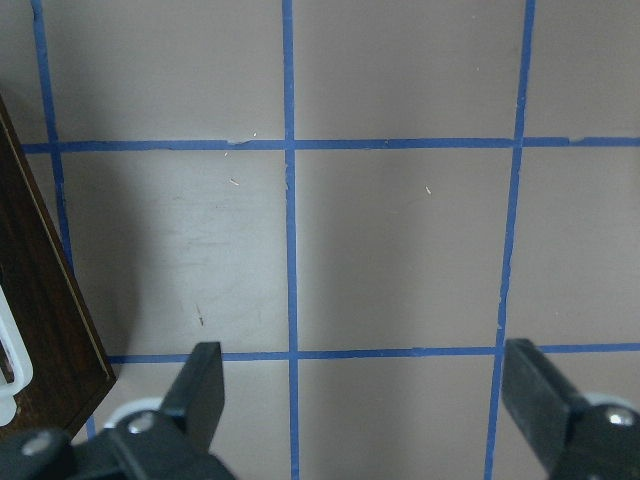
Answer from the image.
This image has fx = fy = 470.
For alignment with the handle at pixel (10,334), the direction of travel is left.
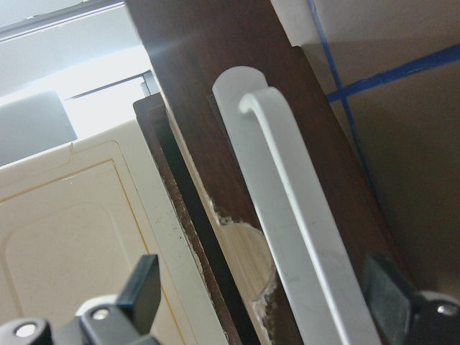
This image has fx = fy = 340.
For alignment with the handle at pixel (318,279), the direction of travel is right.
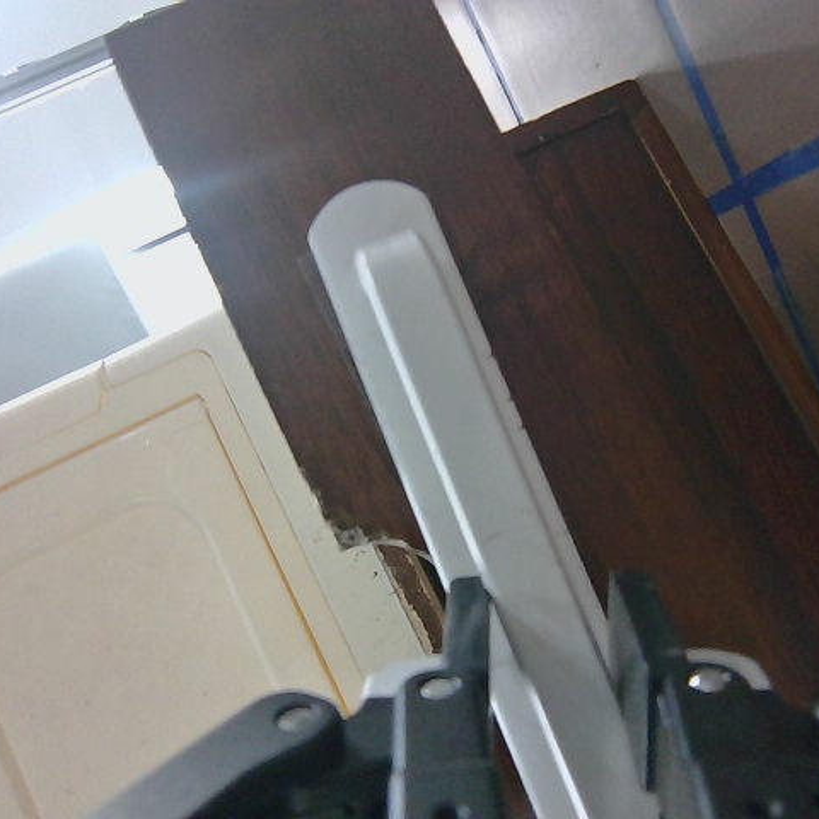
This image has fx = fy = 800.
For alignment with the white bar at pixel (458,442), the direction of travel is left.
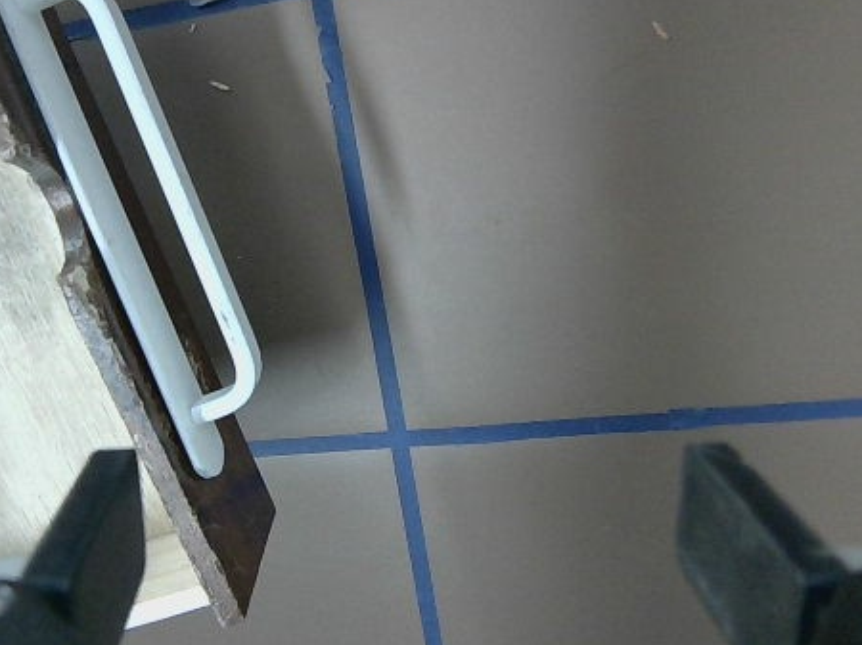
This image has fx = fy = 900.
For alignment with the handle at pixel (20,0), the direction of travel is left.
